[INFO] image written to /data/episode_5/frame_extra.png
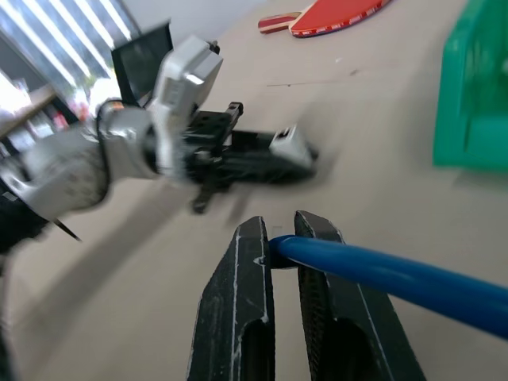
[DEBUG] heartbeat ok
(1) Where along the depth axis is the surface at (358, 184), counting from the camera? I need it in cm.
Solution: 21.6
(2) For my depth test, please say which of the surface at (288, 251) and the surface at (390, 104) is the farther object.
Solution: surface at (390, 104)
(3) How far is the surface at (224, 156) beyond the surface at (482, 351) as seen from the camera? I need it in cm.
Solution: 12.5
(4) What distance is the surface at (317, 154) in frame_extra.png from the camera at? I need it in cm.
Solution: 25.4
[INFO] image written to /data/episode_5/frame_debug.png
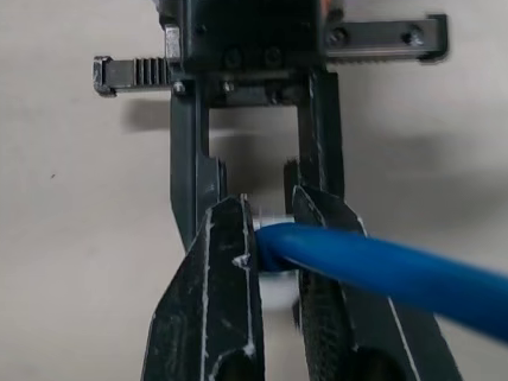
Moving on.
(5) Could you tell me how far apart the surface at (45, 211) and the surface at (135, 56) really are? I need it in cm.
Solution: 6.7
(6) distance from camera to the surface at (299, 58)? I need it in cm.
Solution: 12.3
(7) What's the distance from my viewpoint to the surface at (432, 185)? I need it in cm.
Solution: 15.9
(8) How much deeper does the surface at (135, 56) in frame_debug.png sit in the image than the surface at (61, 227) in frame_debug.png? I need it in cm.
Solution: 2.6
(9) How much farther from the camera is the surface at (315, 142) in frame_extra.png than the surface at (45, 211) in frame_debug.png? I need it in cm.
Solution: 12.3
